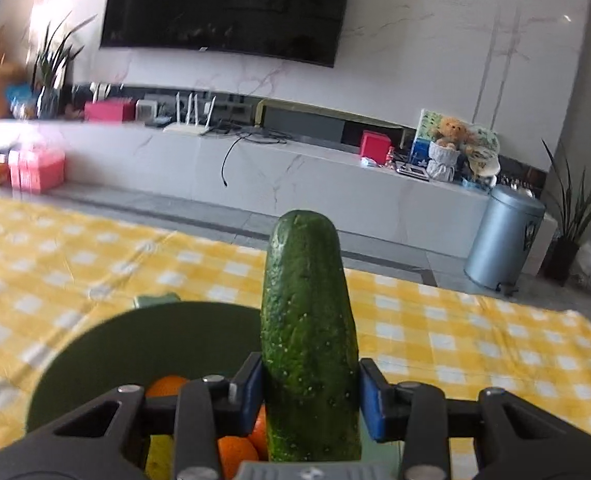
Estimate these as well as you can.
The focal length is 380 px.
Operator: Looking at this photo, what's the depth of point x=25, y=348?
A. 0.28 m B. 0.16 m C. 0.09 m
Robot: A
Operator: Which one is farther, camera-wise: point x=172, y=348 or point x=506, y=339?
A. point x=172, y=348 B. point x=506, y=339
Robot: B
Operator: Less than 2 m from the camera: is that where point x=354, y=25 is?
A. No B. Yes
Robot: B
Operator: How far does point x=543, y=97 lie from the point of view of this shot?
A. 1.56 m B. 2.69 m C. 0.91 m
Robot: A
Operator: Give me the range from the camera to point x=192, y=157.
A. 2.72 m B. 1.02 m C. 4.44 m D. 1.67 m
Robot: D
